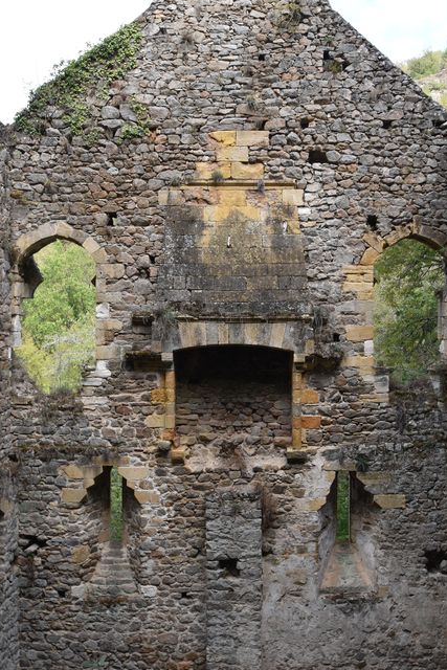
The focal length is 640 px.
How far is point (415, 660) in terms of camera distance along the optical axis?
911 cm

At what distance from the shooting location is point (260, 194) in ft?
30.3

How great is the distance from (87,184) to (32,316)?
677 inches

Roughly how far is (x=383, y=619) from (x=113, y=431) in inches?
183

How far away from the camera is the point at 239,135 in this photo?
9232 millimetres

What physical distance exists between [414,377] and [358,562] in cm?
287

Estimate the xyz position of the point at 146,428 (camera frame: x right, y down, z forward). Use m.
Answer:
(-1.10, 1.33, 9.11)

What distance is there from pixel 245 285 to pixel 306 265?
3.07 feet

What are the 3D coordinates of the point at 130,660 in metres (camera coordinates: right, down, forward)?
(-1.31, 4.56, 9.05)

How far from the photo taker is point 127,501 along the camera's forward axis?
31.3 ft

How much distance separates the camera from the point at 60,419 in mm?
9160

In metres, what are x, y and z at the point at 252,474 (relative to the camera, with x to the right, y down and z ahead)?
(0.42, 1.99, 9.14)

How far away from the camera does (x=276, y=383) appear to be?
947 cm

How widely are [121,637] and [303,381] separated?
14.4 ft

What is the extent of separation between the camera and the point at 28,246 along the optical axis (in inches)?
360

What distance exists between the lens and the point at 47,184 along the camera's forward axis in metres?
9.17

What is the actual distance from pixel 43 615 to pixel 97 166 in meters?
6.41

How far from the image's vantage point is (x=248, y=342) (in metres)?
8.83
